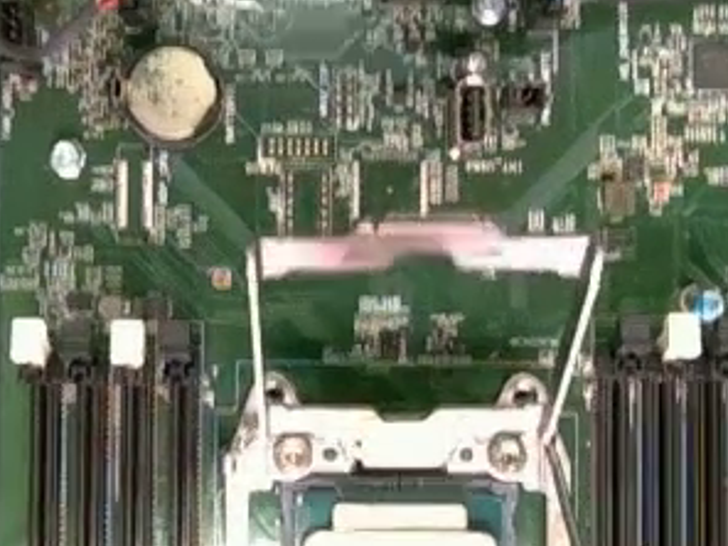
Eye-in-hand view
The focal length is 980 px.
Q: Depth estimate for pixel (77, 35), please. Answer in cm.
A: 21.5 centimetres
Q: Depth estimate for the cpu cover located at (426, 244), please. Answer in cm.
A: 21.8 centimetres
Q: Depth estimate for pixel (50, 15), please. Answer in cm.
A: 21.5 centimetres
Q: Depth estimate for pixel (62, 505), please. Answer in cm.
A: 21.1 centimetres
Q: Depth estimate for pixel (687, 65), please. Answer in cm.
A: 22.3 centimetres
Q: Depth estimate for pixel (473, 119), please. Answer in cm.
A: 20.7 centimetres
Q: How far are the cpu cover located at (426, 244) and pixel (50, 15) from each other (cm)?
A: 9.9 centimetres
